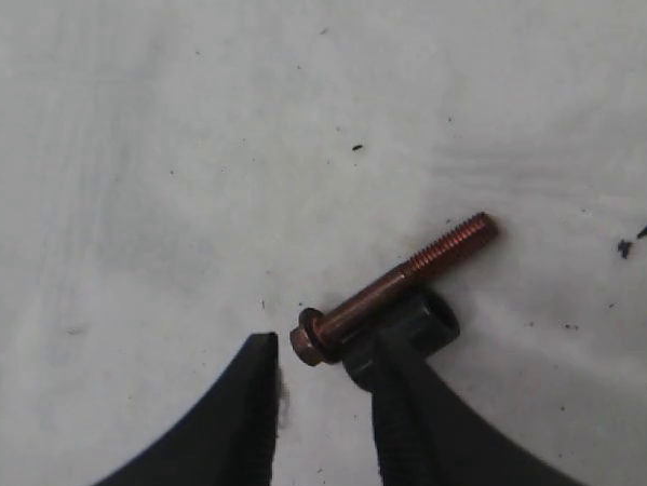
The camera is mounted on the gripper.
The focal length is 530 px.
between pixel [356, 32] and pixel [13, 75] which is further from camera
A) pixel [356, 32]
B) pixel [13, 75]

B) pixel [13, 75]

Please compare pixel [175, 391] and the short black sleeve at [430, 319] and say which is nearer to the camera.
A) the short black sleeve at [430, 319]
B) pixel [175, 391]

A) the short black sleeve at [430, 319]

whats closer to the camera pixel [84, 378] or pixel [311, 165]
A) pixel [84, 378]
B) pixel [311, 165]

B) pixel [311, 165]

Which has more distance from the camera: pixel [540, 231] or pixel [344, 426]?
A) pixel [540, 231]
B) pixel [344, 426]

B) pixel [344, 426]

